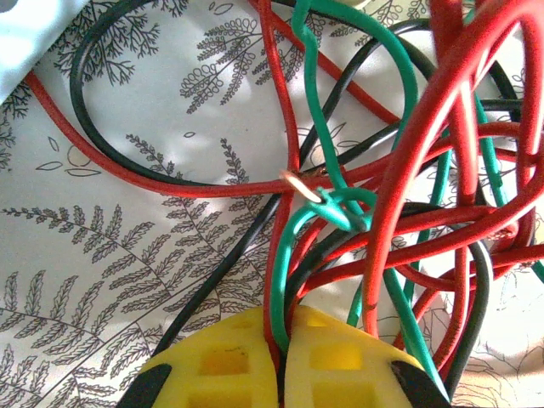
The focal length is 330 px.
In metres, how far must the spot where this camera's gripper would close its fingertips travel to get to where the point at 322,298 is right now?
0.01

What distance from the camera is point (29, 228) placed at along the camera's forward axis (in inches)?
3.87

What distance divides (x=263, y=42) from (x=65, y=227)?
81 mm

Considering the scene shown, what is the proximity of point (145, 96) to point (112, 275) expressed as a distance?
0.179 ft

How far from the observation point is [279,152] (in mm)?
99

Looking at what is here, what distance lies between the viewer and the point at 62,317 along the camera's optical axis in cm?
9.8

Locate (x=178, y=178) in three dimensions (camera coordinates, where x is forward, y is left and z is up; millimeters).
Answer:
(99, 29, 8)

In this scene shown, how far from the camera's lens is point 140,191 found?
99 mm

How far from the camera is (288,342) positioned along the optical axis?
73 mm

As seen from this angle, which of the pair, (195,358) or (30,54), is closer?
(195,358)

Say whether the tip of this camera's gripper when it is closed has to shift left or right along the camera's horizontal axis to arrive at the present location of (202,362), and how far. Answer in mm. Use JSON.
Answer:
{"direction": "left", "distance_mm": 17}

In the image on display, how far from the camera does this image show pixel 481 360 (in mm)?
100

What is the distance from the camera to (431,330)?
0.326 feet

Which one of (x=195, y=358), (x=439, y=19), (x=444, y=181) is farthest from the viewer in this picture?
(x=444, y=181)

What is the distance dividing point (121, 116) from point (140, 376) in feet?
0.24

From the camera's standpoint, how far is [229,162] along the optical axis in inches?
3.90

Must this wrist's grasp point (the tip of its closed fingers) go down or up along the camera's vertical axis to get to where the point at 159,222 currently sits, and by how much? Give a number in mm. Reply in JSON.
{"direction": "up", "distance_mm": 29}

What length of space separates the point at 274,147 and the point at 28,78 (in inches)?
3.00

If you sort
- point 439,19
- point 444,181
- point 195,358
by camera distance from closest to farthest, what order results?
point 439,19, point 195,358, point 444,181

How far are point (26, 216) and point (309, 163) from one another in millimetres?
86

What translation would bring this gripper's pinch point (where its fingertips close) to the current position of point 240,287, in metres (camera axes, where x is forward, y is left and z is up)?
(0.005, 0.012, 0.010)

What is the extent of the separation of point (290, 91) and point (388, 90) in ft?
0.10

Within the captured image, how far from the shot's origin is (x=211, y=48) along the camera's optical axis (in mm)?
99

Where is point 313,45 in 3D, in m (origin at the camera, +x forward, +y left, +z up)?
(0.092, -0.011, 0.045)

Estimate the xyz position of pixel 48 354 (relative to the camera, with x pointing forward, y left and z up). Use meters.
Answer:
(0.098, 0.068, -0.045)

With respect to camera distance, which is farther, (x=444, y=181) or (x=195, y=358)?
(x=444, y=181)

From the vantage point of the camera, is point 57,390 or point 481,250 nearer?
point 481,250
